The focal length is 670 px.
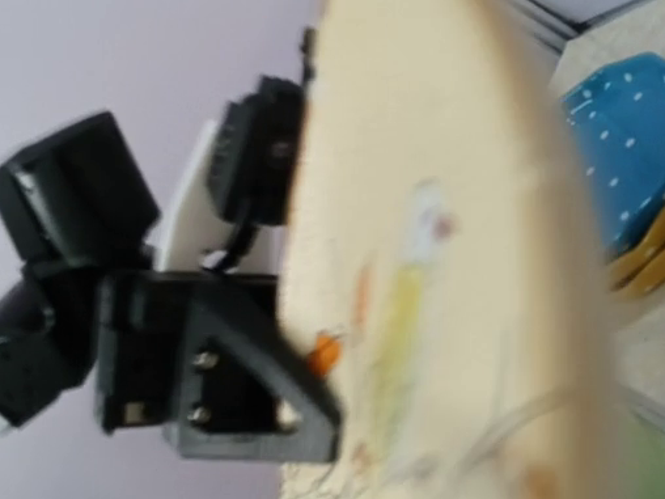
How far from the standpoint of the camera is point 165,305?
0.773ft

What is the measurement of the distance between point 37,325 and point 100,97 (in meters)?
0.446

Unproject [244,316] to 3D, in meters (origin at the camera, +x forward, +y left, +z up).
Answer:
(0.230, 0.031, -0.023)

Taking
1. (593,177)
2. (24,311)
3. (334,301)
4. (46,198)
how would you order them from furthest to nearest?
(593,177), (24,311), (46,198), (334,301)

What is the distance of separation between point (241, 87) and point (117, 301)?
1.768 feet

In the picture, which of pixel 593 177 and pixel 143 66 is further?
pixel 143 66

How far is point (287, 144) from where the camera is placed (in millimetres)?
238

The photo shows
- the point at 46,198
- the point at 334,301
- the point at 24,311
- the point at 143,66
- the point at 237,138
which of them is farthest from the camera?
the point at 143,66

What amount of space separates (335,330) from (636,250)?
0.907 ft

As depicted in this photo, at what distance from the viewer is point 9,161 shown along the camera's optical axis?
298 millimetres

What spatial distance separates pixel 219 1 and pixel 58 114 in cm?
22.2

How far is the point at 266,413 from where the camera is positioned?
0.811 ft

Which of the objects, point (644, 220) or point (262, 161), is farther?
point (644, 220)

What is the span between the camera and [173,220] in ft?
0.848

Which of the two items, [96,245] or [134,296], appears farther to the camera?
[96,245]

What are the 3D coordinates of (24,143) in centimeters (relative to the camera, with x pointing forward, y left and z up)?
(68.0, 33.6, 11.6)

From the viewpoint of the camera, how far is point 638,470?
284mm

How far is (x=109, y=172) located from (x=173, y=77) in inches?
17.90

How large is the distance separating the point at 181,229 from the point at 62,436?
545 millimetres

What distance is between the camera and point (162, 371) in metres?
0.253

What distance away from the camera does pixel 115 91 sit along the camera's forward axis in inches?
27.71

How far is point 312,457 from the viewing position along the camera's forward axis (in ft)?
0.654

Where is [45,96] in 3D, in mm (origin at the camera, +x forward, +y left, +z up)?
(686, 315, 169)
